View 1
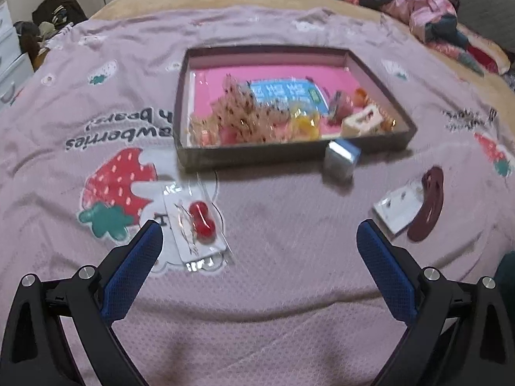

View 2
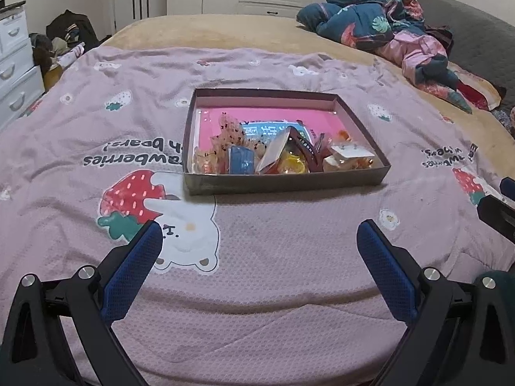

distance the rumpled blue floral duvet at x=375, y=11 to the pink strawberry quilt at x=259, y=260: 1.34 meters
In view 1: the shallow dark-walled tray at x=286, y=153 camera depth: 0.25 meters
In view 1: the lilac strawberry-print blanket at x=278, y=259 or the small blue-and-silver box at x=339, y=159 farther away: the small blue-and-silver box
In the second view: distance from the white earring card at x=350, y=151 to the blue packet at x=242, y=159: 0.16 meters
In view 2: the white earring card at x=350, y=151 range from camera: 0.34 meters
